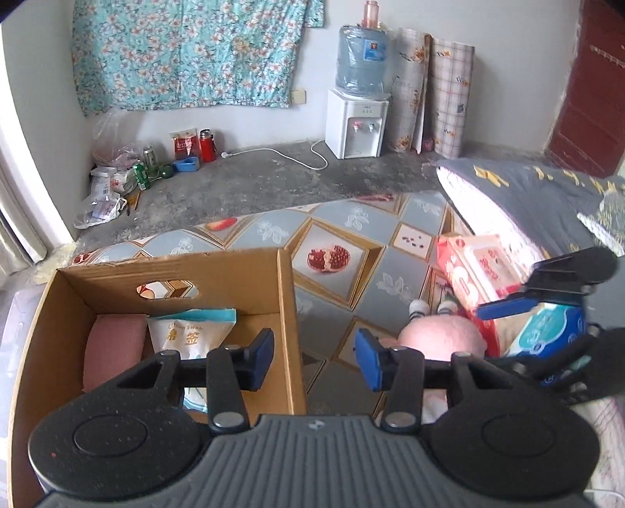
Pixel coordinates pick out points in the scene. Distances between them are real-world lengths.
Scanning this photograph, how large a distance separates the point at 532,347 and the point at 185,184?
1576 millimetres

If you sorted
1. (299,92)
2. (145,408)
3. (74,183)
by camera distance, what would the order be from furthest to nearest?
1. (299,92)
2. (74,183)
3. (145,408)

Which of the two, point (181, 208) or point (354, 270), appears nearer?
point (354, 270)

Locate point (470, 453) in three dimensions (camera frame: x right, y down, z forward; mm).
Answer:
(32, 39, 45)

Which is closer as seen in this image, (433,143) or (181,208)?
(181,208)

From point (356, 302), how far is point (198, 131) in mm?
1576

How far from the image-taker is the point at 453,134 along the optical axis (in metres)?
1.574

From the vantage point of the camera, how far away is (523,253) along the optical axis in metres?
0.359

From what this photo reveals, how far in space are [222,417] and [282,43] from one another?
168.8 centimetres

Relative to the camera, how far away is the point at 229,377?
80mm

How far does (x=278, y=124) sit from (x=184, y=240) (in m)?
1.408

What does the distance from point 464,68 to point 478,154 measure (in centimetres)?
67.9

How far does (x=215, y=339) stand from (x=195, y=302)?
0.050 metres

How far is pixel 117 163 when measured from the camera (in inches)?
50.85

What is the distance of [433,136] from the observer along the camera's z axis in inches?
65.35

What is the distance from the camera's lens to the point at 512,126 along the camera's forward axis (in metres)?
1.788

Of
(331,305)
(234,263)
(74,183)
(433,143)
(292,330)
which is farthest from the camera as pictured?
(433,143)

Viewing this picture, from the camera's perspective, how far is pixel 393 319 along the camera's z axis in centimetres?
36.7

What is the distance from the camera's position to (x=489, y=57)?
4.414ft

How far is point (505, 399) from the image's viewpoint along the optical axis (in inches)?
2.38

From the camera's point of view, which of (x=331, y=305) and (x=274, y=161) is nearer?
(x=331, y=305)

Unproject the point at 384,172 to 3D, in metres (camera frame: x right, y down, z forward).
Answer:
(0.376, -0.515, 1.517)

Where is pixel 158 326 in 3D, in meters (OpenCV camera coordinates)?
(-0.177, 0.067, 0.293)
